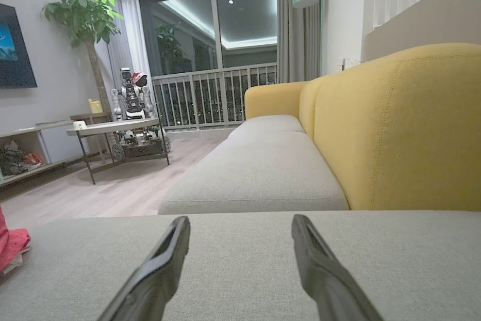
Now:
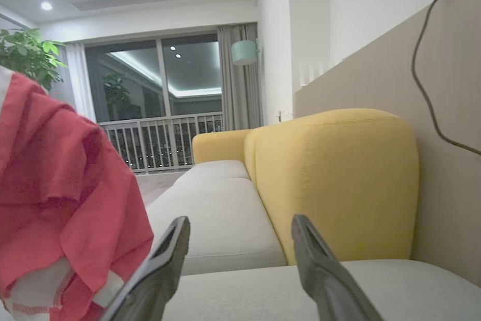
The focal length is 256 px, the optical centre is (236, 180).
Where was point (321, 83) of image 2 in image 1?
[401, 22]
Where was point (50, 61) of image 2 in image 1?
[108, 12]
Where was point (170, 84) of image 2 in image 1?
[222, 35]
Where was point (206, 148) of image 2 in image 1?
[259, 102]
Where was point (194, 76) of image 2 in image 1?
[246, 24]
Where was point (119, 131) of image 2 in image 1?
[172, 85]
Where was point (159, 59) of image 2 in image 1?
[212, 6]
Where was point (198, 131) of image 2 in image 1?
[250, 84]
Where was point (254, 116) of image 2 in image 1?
[312, 66]
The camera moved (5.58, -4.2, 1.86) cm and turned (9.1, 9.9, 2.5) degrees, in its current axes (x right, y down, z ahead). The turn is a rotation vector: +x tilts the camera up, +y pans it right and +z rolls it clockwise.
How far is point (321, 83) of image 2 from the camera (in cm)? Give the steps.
In image 1: (401, 22)
Lens distortion: small
Corrected for the turn = (401, 22) rotated by (-9.1, -9.9, -2.5) degrees = (330, 79)
Shift in x = 330 − 321 = 9 px, too small to triangulate
Depth ≈ 118.7 cm
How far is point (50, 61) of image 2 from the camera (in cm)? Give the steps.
In image 1: (108, 12)
Lens distortion: small
Corrected for the turn = (108, 12) rotated by (-9.1, -9.9, -2.5) degrees = (55, 58)
Shift in x = 55 − 50 = 5 px, too small to triangulate
Depth ≈ 266.4 cm
